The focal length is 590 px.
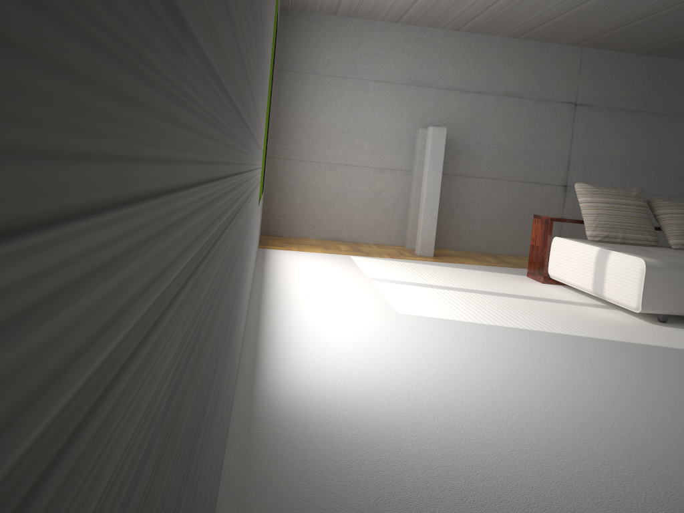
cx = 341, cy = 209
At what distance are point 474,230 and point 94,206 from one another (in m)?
8.69

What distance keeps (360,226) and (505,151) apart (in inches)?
94.5

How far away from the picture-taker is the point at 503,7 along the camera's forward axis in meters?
7.14

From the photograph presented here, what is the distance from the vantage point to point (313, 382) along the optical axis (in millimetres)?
2758

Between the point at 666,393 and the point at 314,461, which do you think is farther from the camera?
the point at 666,393

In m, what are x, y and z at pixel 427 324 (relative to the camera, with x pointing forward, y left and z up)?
(4.05, -0.59, -0.79)

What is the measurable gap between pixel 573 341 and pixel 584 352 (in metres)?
0.25

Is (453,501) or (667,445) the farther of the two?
(667,445)

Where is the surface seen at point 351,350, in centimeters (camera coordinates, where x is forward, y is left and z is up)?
(331, -5, -79)

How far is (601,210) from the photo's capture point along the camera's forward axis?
6126 mm

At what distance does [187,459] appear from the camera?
0.75 meters

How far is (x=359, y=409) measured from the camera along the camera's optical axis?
8.16ft

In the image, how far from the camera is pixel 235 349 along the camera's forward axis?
7.12 ft

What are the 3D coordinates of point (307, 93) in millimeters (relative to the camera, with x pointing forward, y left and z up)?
(8260, 481, 1614)

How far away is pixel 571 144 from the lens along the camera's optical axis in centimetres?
877

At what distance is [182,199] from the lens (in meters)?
0.51

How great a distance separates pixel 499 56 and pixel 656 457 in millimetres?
7083

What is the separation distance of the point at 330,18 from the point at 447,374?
20.6 feet

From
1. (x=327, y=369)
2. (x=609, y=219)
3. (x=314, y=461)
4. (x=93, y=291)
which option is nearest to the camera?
(x=93, y=291)

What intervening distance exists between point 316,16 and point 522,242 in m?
4.43

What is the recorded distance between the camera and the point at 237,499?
1.74 m

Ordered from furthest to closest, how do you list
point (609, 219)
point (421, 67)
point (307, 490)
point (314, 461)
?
point (421, 67)
point (609, 219)
point (314, 461)
point (307, 490)

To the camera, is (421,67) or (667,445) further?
(421,67)
